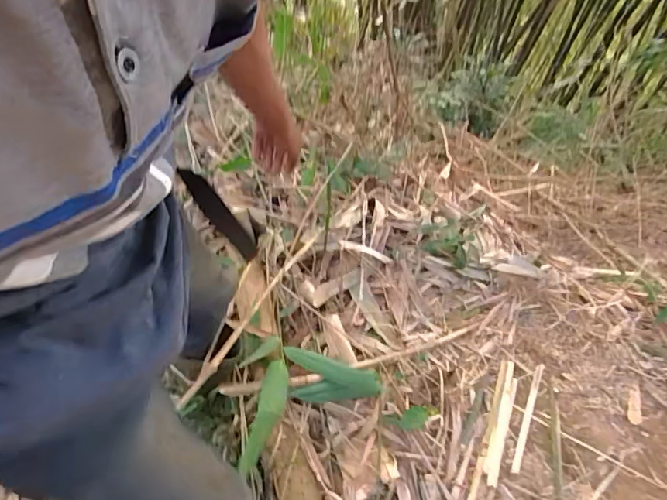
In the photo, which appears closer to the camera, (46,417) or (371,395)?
(46,417)

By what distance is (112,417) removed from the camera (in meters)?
0.398

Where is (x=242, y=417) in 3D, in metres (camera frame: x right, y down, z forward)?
(-0.185, 0.346, 0.988)

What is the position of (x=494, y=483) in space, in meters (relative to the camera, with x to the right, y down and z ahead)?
(0.333, 0.481, 0.949)

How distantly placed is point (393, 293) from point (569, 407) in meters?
0.505

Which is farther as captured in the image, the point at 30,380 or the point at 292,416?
the point at 292,416

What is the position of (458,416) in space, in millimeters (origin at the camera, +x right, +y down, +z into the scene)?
(278, 368, 1021)

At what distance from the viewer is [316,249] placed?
4.068ft

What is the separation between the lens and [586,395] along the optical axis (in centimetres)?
110.4

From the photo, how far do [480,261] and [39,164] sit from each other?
4.265 ft

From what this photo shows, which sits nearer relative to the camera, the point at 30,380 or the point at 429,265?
the point at 30,380

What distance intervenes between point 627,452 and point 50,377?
1125 mm

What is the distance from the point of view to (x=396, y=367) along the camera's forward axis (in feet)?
3.479

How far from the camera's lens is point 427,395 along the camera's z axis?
1029 mm

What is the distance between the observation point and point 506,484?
0.953 meters

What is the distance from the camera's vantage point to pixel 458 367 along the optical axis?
1.123 metres

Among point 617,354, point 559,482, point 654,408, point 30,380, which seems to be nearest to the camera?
point 30,380

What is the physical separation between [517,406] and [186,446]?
84.5 cm

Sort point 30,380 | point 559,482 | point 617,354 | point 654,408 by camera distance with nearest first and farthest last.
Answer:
point 30,380 → point 559,482 → point 654,408 → point 617,354

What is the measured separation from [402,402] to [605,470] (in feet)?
1.504

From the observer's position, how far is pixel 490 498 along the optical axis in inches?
37.00

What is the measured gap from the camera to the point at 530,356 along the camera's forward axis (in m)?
1.189

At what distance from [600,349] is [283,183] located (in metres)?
0.956
